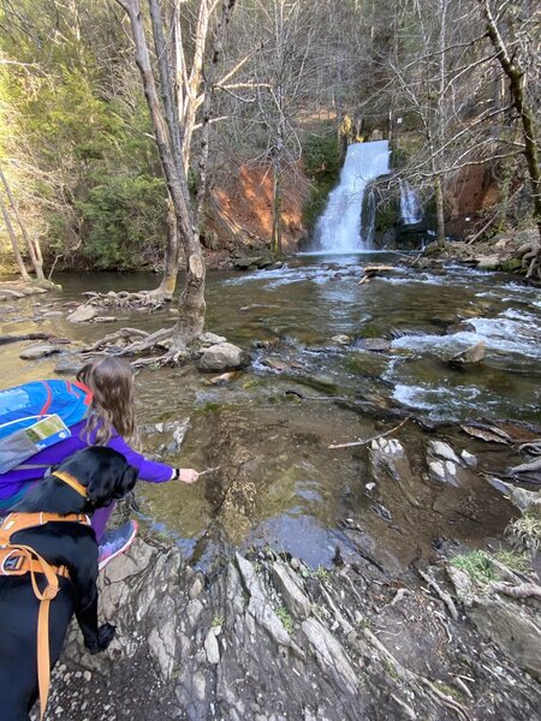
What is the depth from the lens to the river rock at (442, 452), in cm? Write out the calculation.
Edge pixels: (427, 449), (460, 460)
Real size across the line of sight ≈ 32.4 cm
Size in pixels = sqrt((460 - 427)^2 + (460 - 449)^2) = 35 px
Focal length ≈ 370 px
Distance from the camera = focal length * real size / size in pixels = 370 * 32.4 / 35 = 342.5 cm
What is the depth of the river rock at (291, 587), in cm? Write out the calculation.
Edge pixels: (272, 564), (308, 617)
Real size across the line of sight ≈ 35.5 cm
Size in pixels = sqrt((308 - 272)^2 + (617 - 564)^2) = 64 px
Distance from the camera = focal length * real size / size in pixels = 370 * 35.5 / 64 = 205.2 cm
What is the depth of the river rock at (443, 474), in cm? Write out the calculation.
Edge pixels: (428, 462), (458, 485)
Real size across the line of sight ≈ 33.3 cm
Size in pixels = sqrt((458 - 428)^2 + (485 - 462)^2) = 38 px
Distance from the camera = focal length * real size / size in pixels = 370 * 33.3 / 38 = 324.2 cm
